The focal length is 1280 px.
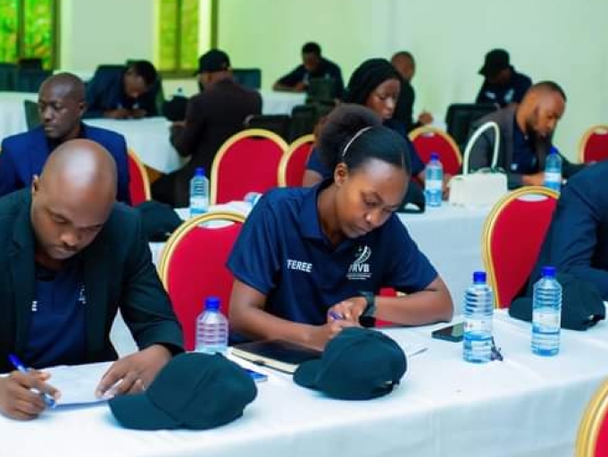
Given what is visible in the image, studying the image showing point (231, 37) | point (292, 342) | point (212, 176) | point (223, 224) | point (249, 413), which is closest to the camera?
point (249, 413)

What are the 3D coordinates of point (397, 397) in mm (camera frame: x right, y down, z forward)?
(198, 356, 2708)

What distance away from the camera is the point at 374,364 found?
8.66ft

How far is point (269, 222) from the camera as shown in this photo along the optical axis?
3301 mm

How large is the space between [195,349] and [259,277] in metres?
0.28

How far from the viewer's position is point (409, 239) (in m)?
3.50

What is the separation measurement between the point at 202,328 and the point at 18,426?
0.72 metres

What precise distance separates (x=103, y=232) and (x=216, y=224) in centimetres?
89

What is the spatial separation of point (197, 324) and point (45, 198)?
620 millimetres

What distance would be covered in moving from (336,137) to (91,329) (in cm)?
153

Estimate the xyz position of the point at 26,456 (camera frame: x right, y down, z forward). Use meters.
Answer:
(-0.49, 0.40, 2.25)

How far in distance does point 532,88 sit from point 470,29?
5189mm

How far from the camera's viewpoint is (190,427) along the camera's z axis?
2427mm

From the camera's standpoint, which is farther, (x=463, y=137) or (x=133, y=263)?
(x=463, y=137)

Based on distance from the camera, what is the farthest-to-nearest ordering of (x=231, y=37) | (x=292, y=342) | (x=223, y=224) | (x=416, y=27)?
(x=231, y=37), (x=416, y=27), (x=223, y=224), (x=292, y=342)

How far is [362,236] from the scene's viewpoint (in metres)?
3.35

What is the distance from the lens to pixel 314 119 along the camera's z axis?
8332 millimetres

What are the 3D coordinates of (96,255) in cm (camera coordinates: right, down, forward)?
(-46, 6, 282)

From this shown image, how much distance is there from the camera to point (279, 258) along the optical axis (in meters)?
3.32

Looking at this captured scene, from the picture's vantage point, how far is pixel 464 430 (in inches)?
107

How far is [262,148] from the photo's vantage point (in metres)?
6.03

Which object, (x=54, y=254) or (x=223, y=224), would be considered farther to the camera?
(x=223, y=224)

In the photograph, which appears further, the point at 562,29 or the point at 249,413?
the point at 562,29
